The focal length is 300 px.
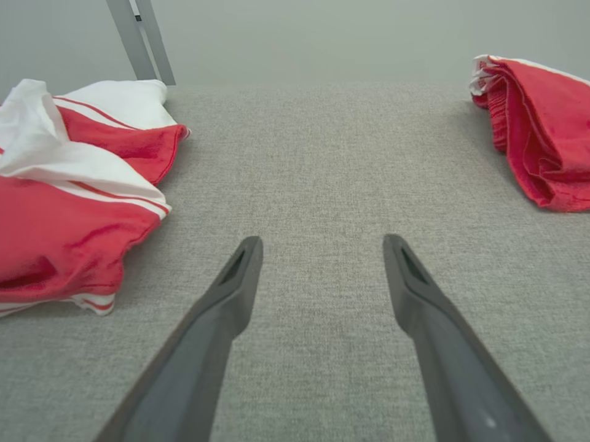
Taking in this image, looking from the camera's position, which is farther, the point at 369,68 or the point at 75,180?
the point at 369,68

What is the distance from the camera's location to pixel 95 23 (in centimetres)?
59.0

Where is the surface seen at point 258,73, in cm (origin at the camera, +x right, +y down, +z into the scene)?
(-7.8, -31.5, 64.8)

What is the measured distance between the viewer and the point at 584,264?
6.30 inches

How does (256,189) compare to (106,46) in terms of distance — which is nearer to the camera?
(256,189)

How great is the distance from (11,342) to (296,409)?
0.140 meters

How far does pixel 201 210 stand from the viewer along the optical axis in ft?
0.642

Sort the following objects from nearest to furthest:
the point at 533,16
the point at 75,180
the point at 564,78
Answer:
the point at 75,180 → the point at 564,78 → the point at 533,16

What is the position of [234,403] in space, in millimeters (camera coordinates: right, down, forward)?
(-25, 75, 125)

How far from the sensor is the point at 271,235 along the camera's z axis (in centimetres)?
18.0

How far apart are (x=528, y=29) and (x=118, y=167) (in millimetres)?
768

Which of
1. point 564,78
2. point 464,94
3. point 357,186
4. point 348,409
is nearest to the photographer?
point 348,409

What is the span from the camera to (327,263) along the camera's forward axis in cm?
16.6

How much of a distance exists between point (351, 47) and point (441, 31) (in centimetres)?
17.8

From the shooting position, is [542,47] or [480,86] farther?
[542,47]

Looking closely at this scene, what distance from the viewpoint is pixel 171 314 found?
15.0cm

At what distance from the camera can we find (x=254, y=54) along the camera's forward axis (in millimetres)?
622

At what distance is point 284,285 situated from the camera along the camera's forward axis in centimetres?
15.8

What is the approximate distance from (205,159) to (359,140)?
125 mm

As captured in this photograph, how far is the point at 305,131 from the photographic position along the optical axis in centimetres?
26.3

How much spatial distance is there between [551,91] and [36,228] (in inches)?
12.97

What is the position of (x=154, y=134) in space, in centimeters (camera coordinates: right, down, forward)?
(-9.9, -6.1, 21.6)

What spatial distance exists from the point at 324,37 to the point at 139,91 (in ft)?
1.489
